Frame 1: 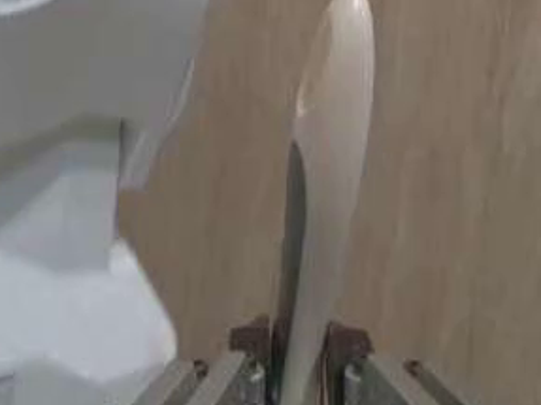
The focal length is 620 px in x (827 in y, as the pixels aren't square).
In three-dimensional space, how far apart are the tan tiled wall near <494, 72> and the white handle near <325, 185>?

50 cm

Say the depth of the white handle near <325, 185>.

20 cm

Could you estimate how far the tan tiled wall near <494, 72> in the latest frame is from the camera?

64 cm

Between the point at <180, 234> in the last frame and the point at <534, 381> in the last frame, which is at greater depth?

The point at <180, 234> in the last frame

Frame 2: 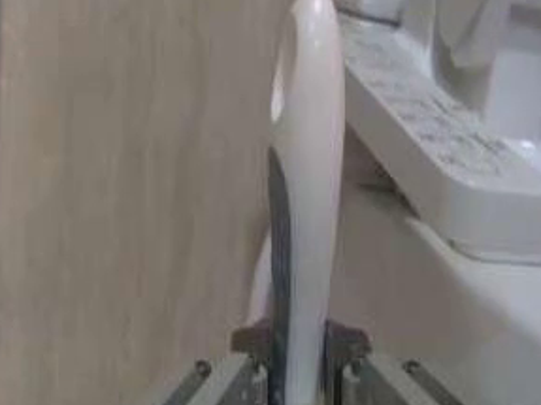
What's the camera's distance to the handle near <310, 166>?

19 cm

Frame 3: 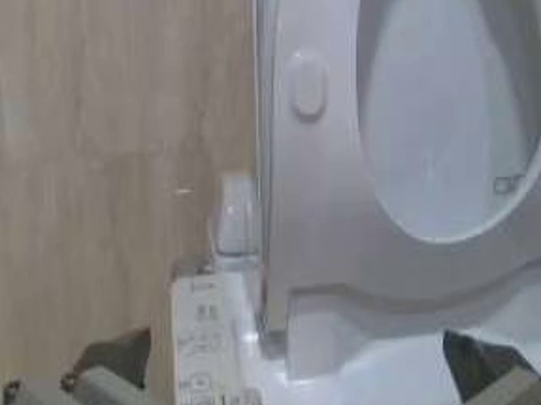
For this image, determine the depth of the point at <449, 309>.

71 cm

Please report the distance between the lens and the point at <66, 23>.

91 cm

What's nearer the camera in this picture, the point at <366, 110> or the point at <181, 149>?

The point at <366, 110>

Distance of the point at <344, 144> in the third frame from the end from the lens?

20 cm

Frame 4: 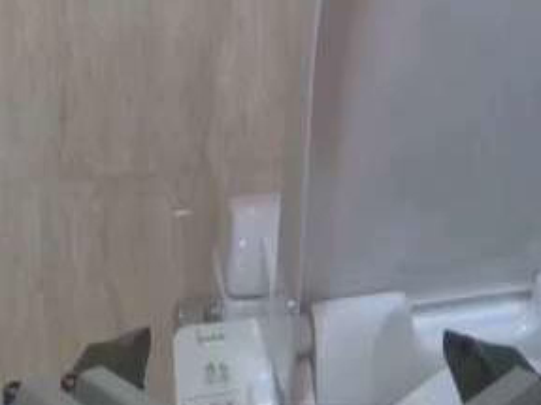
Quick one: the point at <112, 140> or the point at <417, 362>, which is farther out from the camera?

The point at <112, 140>

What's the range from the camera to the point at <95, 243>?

84 cm

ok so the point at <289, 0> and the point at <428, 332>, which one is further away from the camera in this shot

The point at <289, 0>

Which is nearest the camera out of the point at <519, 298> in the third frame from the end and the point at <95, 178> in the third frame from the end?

The point at <519, 298> in the third frame from the end

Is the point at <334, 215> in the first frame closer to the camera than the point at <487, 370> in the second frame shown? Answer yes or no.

Yes

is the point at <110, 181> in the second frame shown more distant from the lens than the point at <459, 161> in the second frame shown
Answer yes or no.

Yes

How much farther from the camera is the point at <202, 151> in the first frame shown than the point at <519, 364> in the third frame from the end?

41 cm

